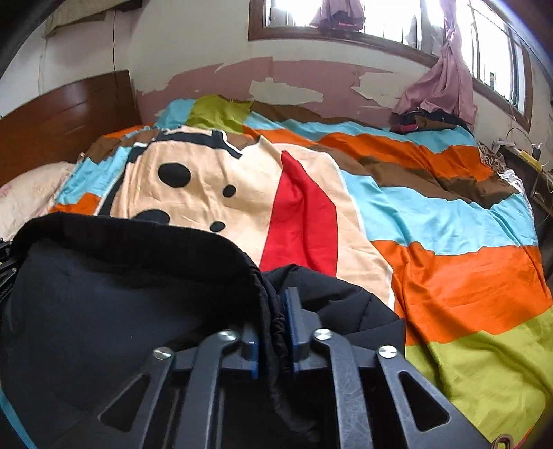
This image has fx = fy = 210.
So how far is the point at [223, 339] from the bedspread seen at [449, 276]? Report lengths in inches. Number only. 13.9
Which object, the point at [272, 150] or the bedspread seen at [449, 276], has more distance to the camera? point at [272, 150]
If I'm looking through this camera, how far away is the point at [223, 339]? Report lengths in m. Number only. 0.075
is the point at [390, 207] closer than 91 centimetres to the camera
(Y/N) Y.
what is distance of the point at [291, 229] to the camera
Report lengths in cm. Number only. 34.0
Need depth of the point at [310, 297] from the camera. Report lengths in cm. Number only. 18.7
